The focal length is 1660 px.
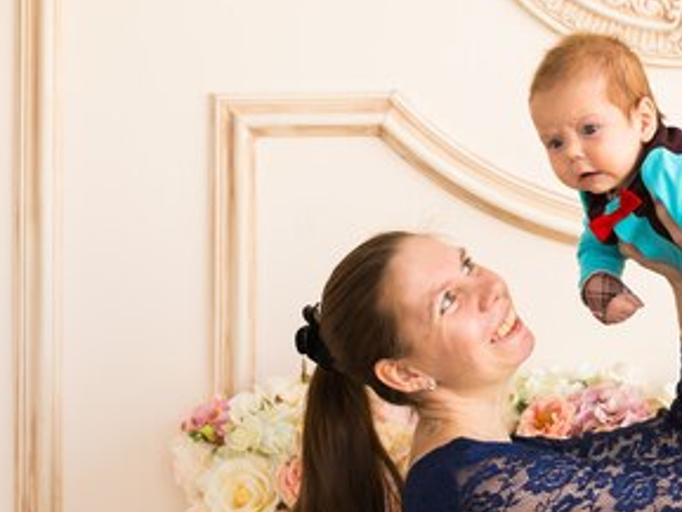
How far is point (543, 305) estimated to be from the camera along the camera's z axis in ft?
9.70

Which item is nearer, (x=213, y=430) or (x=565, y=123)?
(x=565, y=123)

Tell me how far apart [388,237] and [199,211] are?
122cm

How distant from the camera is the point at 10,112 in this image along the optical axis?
3.11m

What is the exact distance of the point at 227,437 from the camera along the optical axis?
9.03 ft

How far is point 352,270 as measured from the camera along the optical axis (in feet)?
6.13

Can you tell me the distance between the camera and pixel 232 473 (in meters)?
2.69

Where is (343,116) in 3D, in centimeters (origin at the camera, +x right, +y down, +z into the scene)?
(0, -25, 300)

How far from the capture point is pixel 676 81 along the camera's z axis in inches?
117

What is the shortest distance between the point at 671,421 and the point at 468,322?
27 centimetres

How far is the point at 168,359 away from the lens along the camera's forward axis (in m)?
3.04

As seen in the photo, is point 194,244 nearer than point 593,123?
No

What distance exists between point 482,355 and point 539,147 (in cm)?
123

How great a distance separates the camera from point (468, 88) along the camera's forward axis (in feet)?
9.88

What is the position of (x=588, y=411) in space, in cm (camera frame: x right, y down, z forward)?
(39, 24, 257)

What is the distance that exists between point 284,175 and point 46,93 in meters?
0.46

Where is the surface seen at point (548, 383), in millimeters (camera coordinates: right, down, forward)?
(340, 209, 2695)

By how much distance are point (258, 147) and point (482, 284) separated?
1.27m

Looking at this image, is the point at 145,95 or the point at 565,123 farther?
the point at 145,95

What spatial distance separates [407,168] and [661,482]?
1.40 m

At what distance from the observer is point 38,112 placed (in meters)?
3.08
